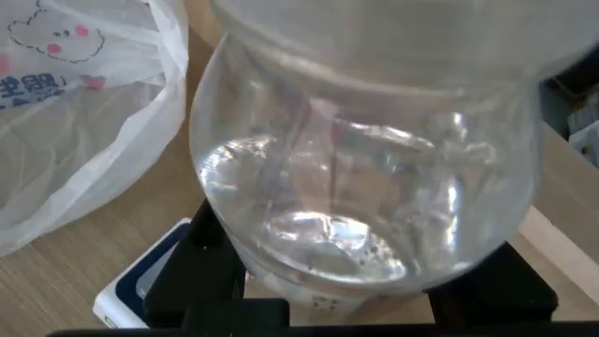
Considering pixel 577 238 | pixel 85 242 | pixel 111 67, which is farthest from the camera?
pixel 111 67

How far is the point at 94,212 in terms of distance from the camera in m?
0.341

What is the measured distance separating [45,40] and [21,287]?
0.939 ft

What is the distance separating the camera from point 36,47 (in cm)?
37.0

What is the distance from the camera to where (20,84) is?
36.4 cm

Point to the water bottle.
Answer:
[364,187]

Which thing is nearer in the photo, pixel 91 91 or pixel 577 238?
pixel 577 238

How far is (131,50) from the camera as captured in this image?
15.91 inches

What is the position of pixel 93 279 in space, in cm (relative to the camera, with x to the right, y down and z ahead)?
(-20.8, 11.1, 31.1)

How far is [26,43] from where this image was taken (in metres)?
0.361

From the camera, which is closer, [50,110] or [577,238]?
[577,238]

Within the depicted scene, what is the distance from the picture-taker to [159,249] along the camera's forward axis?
0.287 meters

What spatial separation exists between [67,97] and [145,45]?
0.118 m

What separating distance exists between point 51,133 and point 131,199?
0.390 ft

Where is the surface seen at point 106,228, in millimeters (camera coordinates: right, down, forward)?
(-213, 65, 339)

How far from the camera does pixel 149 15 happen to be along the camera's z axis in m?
0.358

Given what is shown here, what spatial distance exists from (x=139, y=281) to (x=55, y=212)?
0.094 m

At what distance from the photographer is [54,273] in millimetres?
300
